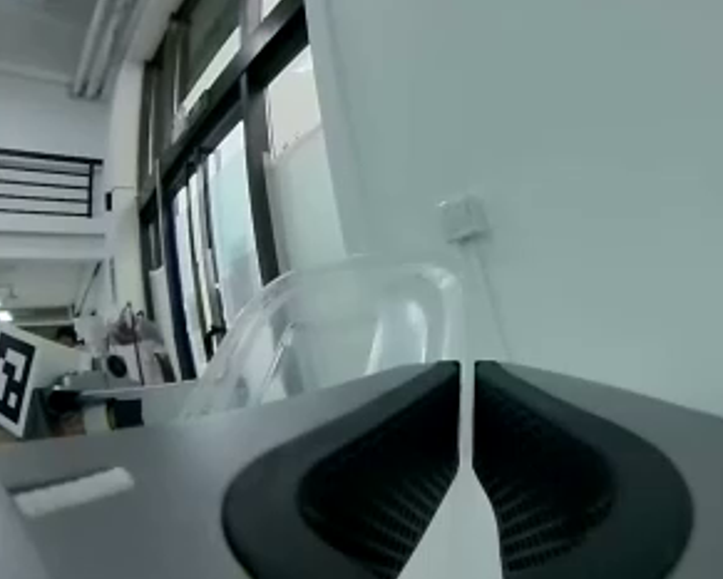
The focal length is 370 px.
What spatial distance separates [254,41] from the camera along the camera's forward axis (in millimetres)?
1864

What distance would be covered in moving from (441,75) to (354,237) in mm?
484

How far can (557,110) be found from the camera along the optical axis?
0.59 meters

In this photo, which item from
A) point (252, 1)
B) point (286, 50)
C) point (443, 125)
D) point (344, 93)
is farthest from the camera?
point (252, 1)

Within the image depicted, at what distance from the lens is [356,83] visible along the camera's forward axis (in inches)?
38.41

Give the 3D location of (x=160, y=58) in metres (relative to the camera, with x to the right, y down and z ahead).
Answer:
(-2.539, -2.501, 3.827)

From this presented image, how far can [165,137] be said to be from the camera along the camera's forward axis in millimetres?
3306

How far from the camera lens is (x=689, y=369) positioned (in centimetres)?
49.8

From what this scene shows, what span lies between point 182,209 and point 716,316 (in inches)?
125.49

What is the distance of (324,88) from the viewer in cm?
107.3

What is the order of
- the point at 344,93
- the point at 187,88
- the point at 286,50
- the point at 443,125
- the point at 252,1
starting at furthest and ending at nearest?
the point at 187,88
the point at 252,1
the point at 286,50
the point at 344,93
the point at 443,125

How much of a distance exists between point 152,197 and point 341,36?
299.8 cm

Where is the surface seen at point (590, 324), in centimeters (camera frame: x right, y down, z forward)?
(40.9, 8.3, 61.9)

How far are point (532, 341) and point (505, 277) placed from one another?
0.466 ft

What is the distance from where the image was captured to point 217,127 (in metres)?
2.38

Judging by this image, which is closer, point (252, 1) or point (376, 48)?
point (376, 48)

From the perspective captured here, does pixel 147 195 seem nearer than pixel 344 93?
No

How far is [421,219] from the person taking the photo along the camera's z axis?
0.87 metres

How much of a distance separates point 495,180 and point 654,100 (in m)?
0.35

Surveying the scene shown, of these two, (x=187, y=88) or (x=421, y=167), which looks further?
(x=187, y=88)

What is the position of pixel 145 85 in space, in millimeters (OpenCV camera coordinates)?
(-2649, -2151, 3860)

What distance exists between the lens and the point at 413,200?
87.6 centimetres

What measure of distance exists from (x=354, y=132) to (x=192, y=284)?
2.02 metres
